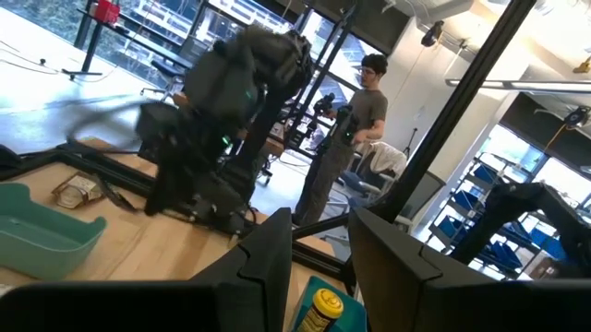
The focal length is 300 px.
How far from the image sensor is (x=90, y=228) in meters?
0.461

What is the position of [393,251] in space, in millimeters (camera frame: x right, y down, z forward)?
(23, 20, 71)

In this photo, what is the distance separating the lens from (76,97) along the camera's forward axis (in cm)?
313.0

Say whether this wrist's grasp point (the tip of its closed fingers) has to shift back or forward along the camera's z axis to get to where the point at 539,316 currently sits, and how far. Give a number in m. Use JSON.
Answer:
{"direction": "back", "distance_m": 0.073}

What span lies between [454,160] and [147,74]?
4.397 meters

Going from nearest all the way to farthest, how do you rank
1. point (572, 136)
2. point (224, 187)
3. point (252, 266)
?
point (252, 266)
point (224, 187)
point (572, 136)

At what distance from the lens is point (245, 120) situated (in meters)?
0.330

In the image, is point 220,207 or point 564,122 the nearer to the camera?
point 220,207

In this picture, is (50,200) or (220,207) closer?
(220,207)

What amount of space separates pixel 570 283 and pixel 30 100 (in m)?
3.547

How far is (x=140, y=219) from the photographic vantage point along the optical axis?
1.965 feet

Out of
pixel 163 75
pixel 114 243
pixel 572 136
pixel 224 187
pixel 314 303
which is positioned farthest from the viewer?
pixel 572 136

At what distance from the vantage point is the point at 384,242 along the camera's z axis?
3.00 inches

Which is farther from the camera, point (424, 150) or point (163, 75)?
point (163, 75)

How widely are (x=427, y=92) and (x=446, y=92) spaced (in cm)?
27.0

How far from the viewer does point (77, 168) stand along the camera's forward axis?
642 millimetres

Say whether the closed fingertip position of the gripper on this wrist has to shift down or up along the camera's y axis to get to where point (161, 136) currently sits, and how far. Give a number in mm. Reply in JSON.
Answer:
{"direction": "up", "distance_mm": 53}

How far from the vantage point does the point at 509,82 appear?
3.255 m

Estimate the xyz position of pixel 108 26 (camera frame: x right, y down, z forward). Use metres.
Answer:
(-2.258, -1.706, 3.533)

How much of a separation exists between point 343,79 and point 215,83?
447.8 cm

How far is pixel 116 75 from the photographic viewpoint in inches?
156.38

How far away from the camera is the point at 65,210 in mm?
516

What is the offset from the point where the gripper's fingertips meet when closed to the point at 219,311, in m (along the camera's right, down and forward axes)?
(-0.019, -0.002, -0.074)

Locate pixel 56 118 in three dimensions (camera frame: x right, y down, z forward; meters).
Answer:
(-2.074, -0.435, 2.548)

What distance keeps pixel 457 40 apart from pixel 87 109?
4759 millimetres

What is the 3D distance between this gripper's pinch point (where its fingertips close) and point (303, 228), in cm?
63.4

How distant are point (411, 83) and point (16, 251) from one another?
4.703 meters
